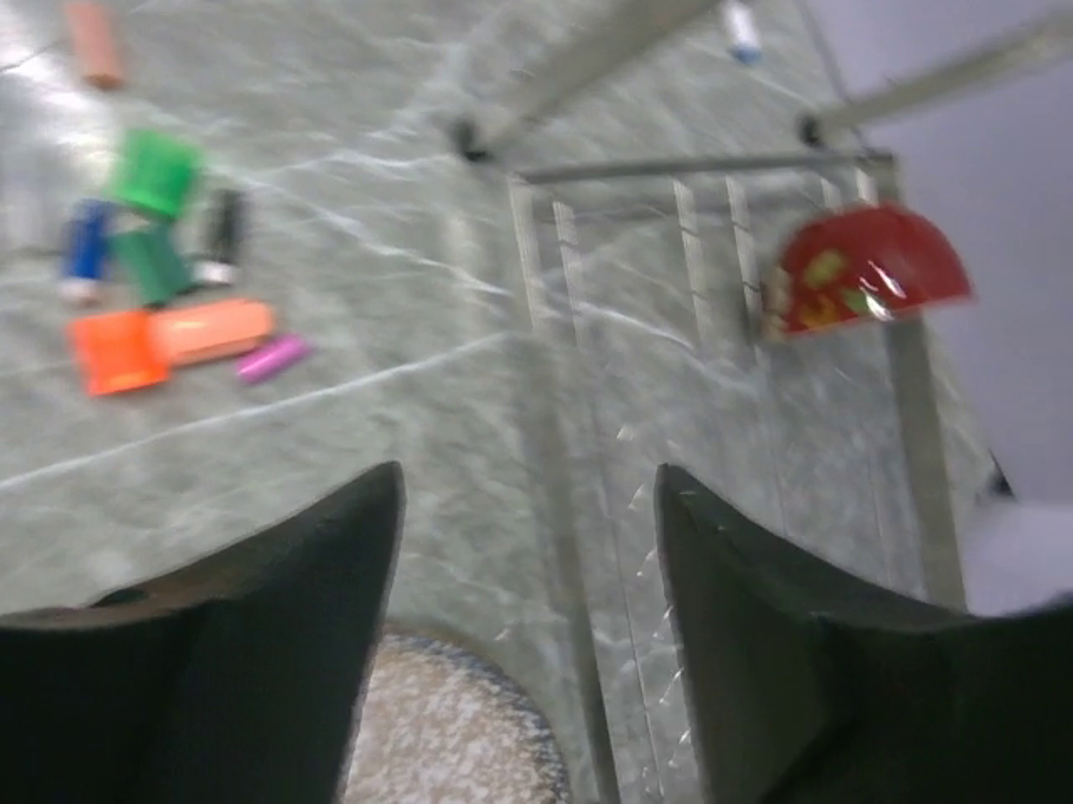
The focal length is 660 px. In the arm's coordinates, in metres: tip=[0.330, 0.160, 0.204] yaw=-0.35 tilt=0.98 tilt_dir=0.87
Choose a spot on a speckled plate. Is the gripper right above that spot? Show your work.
Speckled plate: pixel (453, 732)
Going straight down, the gripper lands at: (358, 441)
Offset right in the image ≈ 0.047 m
Offset up in the image ≈ -0.150 m
Image right, in the arm's axes = (cos(yaw), sin(yaw)) = (cos(-0.35), sin(-0.35)) = (0.939, -0.343)
Image up, in the arm's axes = (-sin(yaw), cos(yaw)) = (0.343, 0.939)
Move = offset right * image right + offset up * image up = 0.047 * (0.939, -0.343) + (-0.150) * (0.343, 0.939) = (-0.007, -0.157) m
Goal = tip + move = (0.330, 0.160) + (-0.007, -0.157) = (0.323, 0.003) m
Distance to move = sqrt((-0.007)^2 + (-0.157)^2) = 0.157 m
Lined up (within 0.02 m)? 0.157 >= 0.02, so no
